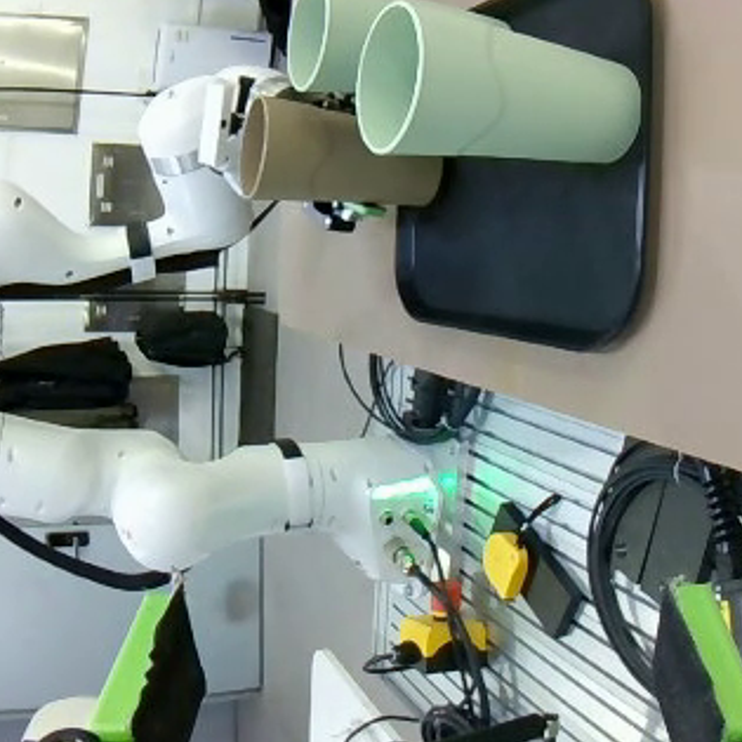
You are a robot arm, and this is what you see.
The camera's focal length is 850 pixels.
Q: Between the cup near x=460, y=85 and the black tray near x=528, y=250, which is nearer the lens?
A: the cup
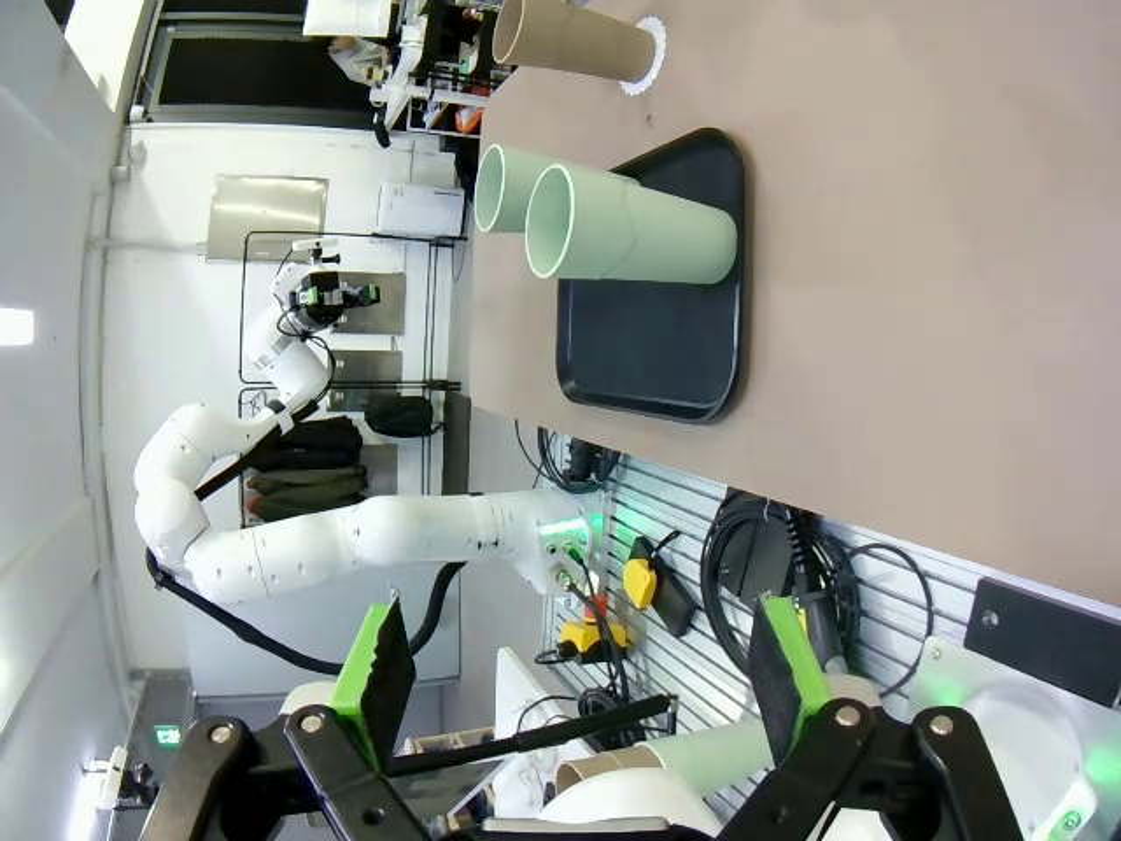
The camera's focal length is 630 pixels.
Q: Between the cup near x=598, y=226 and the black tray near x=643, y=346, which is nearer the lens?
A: the cup
